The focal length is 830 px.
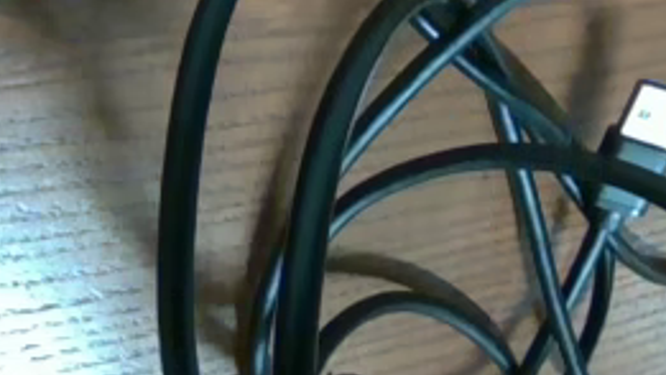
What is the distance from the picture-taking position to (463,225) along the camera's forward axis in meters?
0.188

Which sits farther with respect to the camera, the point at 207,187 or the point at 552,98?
the point at 552,98

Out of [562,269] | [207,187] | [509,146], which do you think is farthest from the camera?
[562,269]

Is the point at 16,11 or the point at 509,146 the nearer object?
the point at 16,11

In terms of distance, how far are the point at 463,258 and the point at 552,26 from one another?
2.18 inches

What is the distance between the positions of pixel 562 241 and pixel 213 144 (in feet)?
0.325

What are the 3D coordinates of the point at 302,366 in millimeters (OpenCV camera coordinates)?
(-3, 19, 88)

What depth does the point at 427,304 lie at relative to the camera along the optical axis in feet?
0.614

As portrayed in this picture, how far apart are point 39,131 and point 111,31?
20mm

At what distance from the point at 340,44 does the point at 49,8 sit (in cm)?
5.4

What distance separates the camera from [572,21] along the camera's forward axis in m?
0.184

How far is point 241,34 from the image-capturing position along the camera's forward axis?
14.5cm

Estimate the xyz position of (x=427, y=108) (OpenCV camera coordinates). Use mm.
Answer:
(19, -17, 172)

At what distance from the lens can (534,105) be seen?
0.179 m

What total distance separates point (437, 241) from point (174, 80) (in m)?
0.074

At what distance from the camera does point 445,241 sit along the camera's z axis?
18.7cm

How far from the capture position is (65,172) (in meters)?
0.136

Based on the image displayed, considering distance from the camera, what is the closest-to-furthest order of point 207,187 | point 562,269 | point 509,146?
point 207,187 < point 509,146 < point 562,269

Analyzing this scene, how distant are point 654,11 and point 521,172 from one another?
0.175 feet

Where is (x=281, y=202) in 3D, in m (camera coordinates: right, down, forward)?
(-0.010, 0.003, 0.161)

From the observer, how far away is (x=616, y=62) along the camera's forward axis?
0.642 ft

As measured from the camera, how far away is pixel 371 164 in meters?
0.170

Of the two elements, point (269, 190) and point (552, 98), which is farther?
point (552, 98)
